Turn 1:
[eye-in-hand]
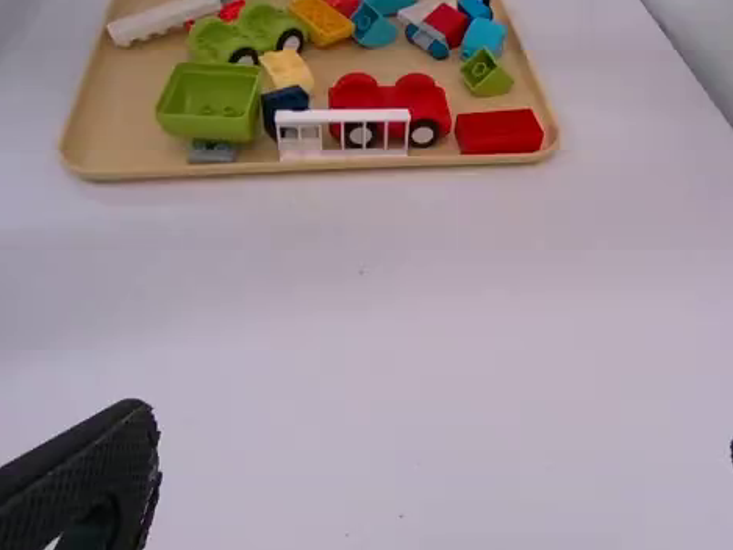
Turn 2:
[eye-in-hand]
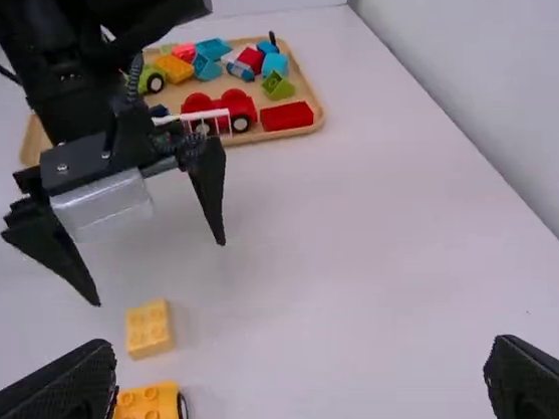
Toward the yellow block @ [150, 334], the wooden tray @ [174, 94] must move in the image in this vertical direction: down.
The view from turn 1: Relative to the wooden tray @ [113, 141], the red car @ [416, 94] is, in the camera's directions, 8.9 in to the right, 1.6 in up and 1.3 in forward.
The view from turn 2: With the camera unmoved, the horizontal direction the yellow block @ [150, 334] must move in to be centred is right.
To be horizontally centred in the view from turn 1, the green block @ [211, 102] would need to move right.
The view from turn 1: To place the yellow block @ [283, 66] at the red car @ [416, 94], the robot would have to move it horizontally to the right in the image.
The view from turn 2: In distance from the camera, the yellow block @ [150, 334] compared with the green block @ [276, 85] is closer.
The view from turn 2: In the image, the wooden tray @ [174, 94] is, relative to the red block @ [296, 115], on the left.
